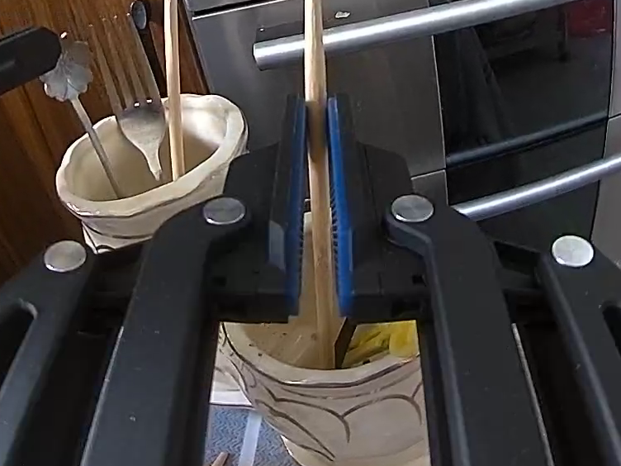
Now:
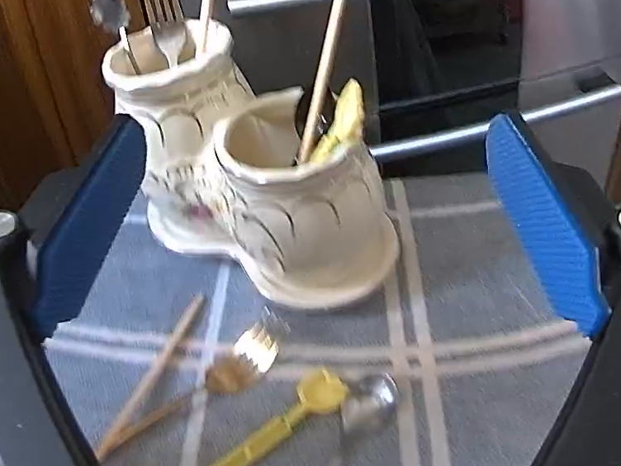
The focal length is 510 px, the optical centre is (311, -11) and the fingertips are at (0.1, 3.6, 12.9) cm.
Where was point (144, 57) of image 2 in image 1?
[114, 154]
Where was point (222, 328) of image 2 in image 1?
out of view
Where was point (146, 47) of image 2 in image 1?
[114, 141]
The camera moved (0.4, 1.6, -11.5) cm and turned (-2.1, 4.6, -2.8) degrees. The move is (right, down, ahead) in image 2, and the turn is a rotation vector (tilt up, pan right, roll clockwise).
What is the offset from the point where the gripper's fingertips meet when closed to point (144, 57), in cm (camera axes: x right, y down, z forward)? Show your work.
Match in image 1: (114, 154)
Lens distortion: too large to triangulate
Depth ~ 32.4 cm
Right of the camera ~ -11.1 cm
Down from the camera ~ 4.5 cm
Offset = (right, down, depth) - fingertips = (-11.1, 4.5, 32.4) - (0.1, 3.6, 12.9) = (-11.2, 0.9, 19.5) cm
Would the fingertips close on that exact spot? no
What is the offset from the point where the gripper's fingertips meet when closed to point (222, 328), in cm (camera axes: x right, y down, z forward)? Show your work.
Match in image 1: out of view, so can't triangulate
Depth ~ 26.1 cm
Right of the camera ~ -5.5 cm
Down from the camera ~ 21.0 cm
Offset = (right, down, depth) - fingertips = (-5.5, 21.0, 26.1) - (0.1, 3.6, 12.9) = (-5.6, 17.4, 13.2) cm
Would the fingertips close on that exact spot? no
